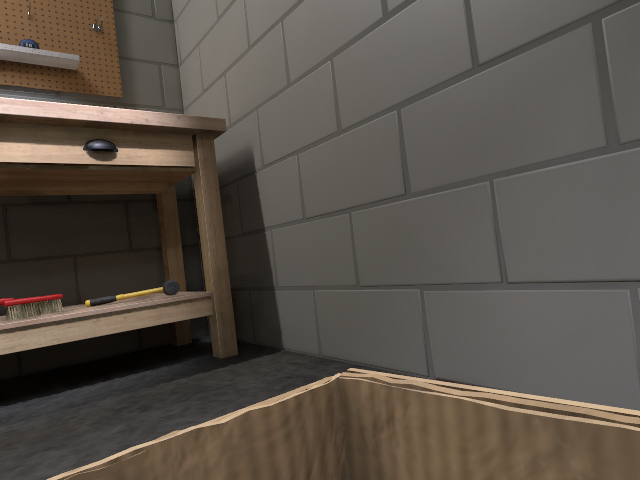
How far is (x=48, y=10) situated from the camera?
1.87m

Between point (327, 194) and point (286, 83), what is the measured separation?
0.43 metres

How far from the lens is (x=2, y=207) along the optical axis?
5.668ft

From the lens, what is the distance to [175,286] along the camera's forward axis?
1.64 meters

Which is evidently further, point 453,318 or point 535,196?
point 453,318

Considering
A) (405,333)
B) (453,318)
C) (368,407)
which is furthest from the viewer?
(405,333)

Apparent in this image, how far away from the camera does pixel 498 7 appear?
866mm

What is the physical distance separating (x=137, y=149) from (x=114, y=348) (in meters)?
0.92

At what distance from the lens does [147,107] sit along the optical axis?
2101mm

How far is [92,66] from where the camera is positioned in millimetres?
1950

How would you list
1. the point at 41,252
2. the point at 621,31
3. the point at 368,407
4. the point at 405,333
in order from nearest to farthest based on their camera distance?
1. the point at 368,407
2. the point at 621,31
3. the point at 405,333
4. the point at 41,252

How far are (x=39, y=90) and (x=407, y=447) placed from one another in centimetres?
215.5

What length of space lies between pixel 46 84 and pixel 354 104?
140.8 cm

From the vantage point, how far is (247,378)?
1.29m

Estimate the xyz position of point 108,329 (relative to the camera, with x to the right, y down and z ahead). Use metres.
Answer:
(-0.674, 0.285, 1.405)

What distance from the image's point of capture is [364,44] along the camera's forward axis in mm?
1168

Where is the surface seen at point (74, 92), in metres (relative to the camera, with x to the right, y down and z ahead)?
(-1.057, -0.635, 1.899)

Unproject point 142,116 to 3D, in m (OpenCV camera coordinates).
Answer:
(-0.590, -0.410, 1.465)

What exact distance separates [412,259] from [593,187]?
43.5 cm

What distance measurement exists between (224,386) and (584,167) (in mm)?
1015

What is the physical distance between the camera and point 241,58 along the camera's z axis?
1705 mm

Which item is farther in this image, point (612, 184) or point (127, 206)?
point (127, 206)

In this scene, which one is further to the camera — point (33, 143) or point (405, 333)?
point (33, 143)
